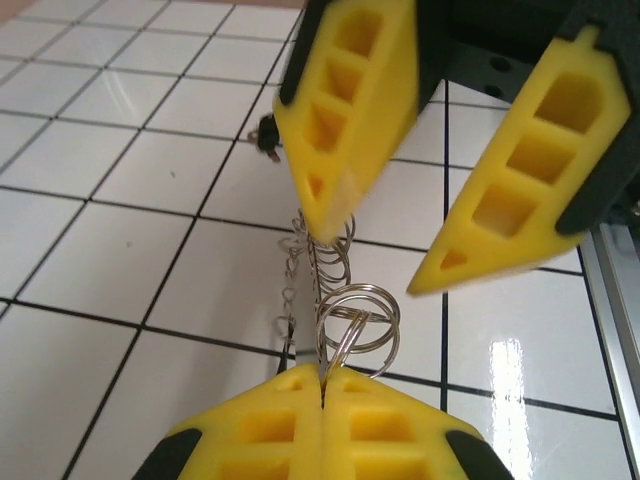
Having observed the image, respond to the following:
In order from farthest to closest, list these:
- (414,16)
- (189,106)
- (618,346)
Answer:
(189,106)
(618,346)
(414,16)

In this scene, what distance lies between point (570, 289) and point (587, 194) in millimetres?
240

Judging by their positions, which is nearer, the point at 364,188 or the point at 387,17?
the point at 387,17

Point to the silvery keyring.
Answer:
[357, 322]

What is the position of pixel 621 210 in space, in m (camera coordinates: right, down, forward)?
(0.240, -0.025, 0.310)

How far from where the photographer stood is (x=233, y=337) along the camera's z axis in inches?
10.22

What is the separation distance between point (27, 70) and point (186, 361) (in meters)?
0.440

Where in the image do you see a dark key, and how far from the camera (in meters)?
[268, 135], 0.374 meters

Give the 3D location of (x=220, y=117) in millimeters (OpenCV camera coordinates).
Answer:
(-100, -128, 404)

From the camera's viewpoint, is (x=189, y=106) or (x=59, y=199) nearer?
(x=59, y=199)

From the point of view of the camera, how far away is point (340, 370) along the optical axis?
88mm

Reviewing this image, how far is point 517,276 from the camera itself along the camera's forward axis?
28.5cm

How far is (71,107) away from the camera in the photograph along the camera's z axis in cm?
42.0

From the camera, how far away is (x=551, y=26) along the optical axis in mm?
101

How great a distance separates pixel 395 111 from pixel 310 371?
7.3 cm

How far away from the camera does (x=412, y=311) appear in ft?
0.884

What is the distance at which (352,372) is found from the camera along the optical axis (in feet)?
0.285

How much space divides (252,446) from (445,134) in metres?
0.376

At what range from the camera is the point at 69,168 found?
14.23 inches
